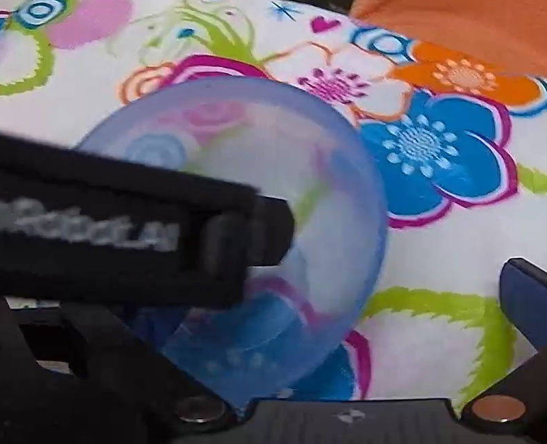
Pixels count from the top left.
* **nearer of the point at <343, 83> and the black strap at <44, 223>:** the black strap at <44, 223>
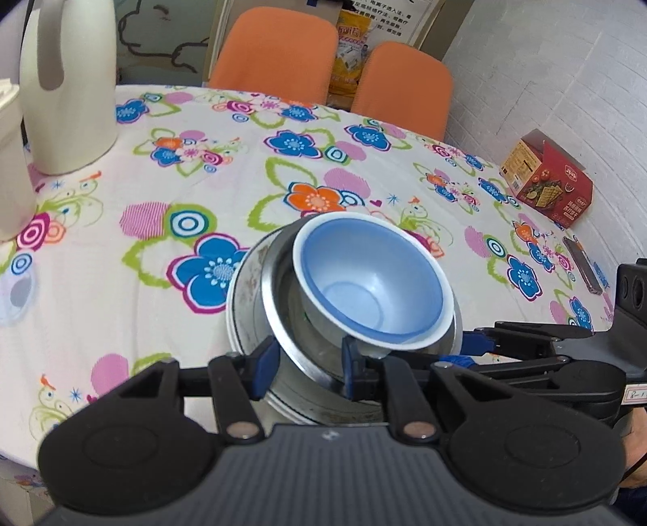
* **nearer of the metal bowl at <283, 308> and the flowered tablecloth at <162, 182>:** the metal bowl
